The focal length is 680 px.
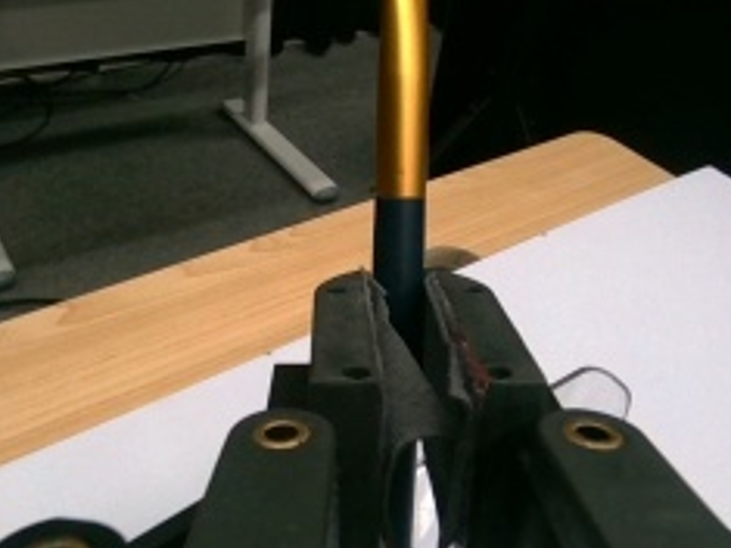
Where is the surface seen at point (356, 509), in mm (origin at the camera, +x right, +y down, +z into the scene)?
(-1, 28, 78)

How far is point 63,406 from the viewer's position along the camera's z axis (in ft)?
1.010

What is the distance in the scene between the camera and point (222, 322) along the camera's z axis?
36.3cm

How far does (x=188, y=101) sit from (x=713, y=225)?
5.370 feet

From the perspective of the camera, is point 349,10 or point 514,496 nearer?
point 514,496

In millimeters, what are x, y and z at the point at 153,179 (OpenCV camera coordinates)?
(-504, -225, 1581)

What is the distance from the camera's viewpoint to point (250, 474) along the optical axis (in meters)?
0.066

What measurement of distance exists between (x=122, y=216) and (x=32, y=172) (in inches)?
10.77

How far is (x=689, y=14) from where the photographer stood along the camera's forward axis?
0.944 metres

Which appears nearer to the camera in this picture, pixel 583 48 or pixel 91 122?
pixel 583 48

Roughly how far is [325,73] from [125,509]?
196.5cm

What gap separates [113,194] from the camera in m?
1.513

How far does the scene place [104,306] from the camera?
0.359 meters

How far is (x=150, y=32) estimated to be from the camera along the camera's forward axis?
5.002 ft

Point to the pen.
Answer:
[402,94]

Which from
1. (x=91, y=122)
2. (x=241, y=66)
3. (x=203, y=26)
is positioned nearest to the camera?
(x=203, y=26)

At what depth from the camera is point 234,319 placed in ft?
1.205

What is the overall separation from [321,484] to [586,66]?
119.7cm
